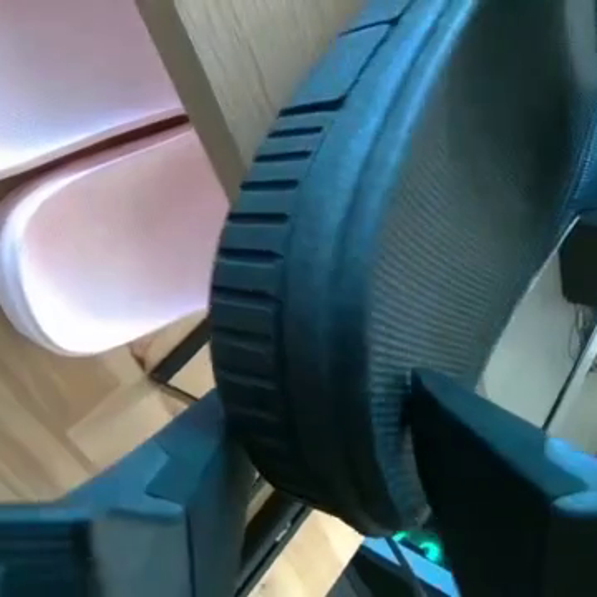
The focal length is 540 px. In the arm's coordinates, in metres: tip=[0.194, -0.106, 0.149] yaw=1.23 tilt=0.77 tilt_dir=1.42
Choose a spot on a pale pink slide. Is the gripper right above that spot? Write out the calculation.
Pale pink slide: at (103, 234)
Going straight down, the gripper lands at: (42, 279)
Gap right in the picture ≈ 0.030 m
Gap up in the picture ≈ 0.016 m
Picture right, in the arm's axes = (cos(yaw), sin(yaw)) = (cos(1.23), sin(1.23)) = (0.334, 0.942)
Picture up, in the arm's axes = (-sin(yaw), cos(yaw)) = (-0.942, 0.334)
Move = gap right × picture right + gap up × picture up = 0.030 × (0.334, 0.942) + 0.016 × (-0.942, 0.334) = (-0.005, 0.034) m
Target = tip + move = (0.194, -0.106) + (-0.005, 0.034) = (0.189, -0.072) m
Length of the move = √((-0.005)² + 0.034²) = 0.034 m
Lined up (within 0.02 m)? 0.034 ≥ 0.02, so no
